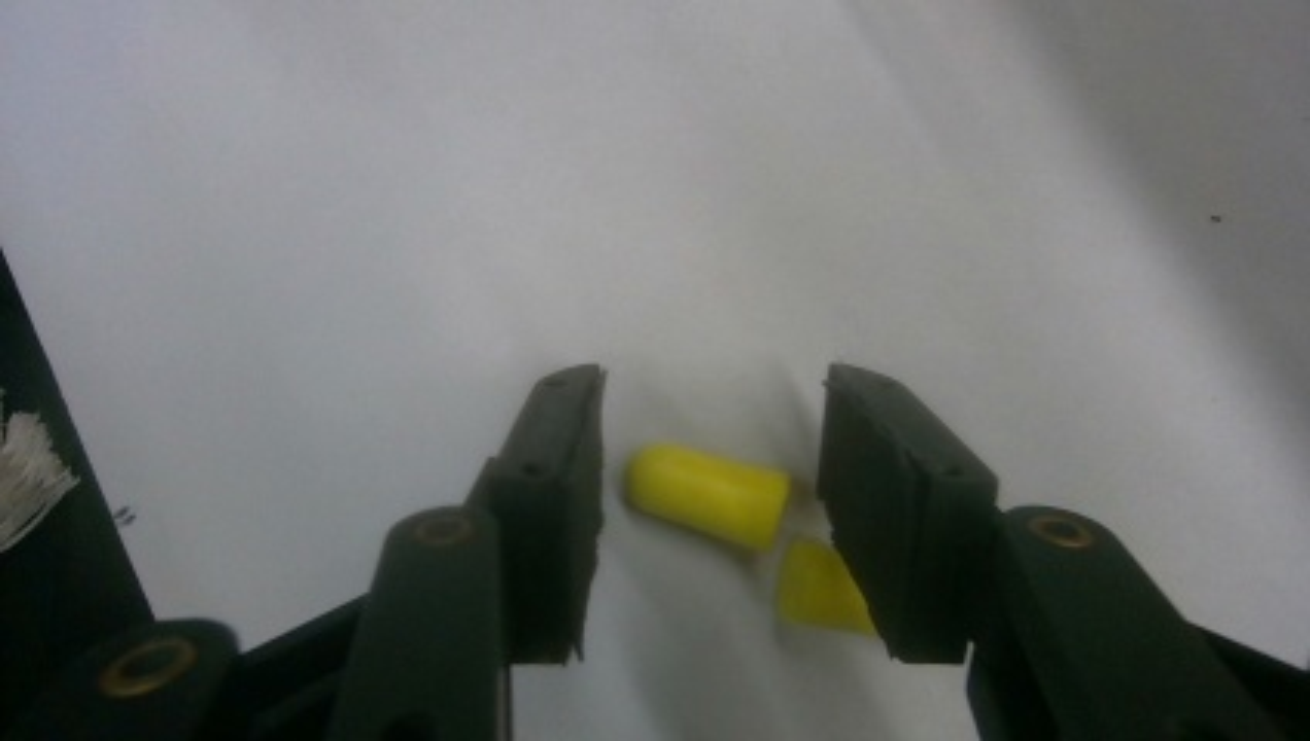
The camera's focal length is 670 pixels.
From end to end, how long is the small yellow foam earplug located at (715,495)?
2.4 cm
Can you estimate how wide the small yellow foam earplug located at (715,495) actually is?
1.1 cm
